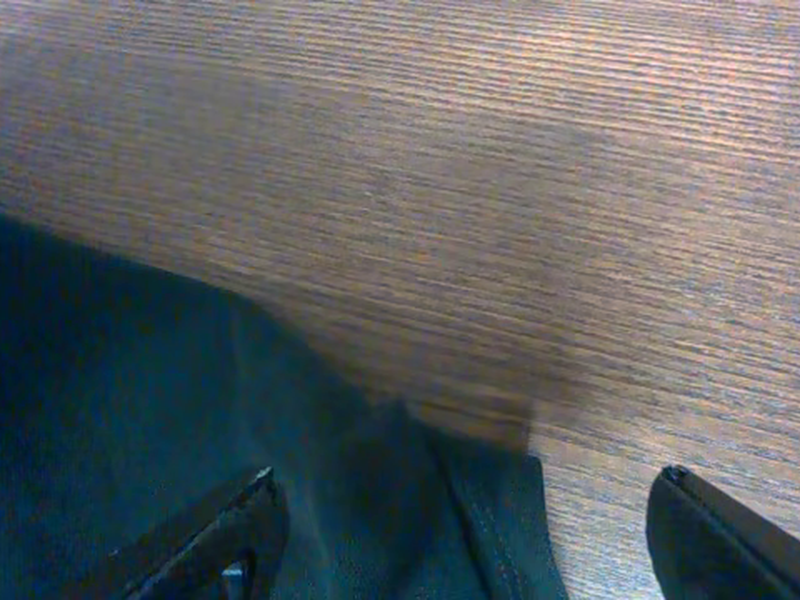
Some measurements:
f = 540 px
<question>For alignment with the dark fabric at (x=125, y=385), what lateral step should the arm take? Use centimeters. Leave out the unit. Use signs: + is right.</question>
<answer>-10.1</answer>
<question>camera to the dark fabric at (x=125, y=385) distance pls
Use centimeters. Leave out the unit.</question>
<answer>16.0</answer>
